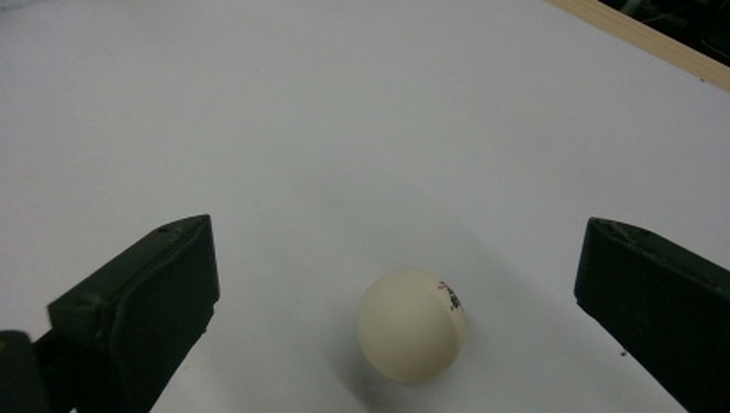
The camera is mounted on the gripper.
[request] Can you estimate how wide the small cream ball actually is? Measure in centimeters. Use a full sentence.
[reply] The small cream ball is approximately 3.8 centimetres in width.
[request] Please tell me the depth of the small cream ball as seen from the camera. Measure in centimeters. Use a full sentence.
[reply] Seen from the camera, the small cream ball lies at a depth of 12.4 centimetres.
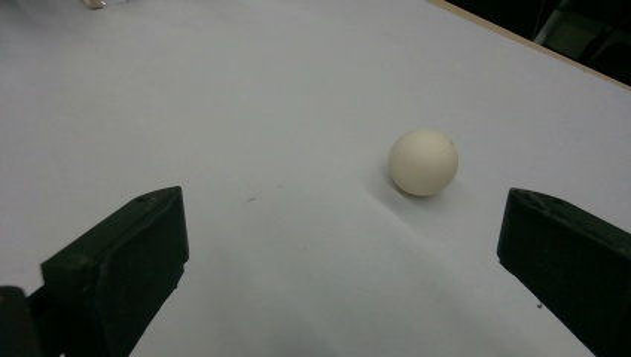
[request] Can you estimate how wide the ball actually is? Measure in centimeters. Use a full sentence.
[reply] The ball is approximately 3.8 centimetres in width.
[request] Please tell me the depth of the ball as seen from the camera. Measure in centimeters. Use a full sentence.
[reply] Seen from the camera, the ball lies at a depth of 17.8 centimetres.
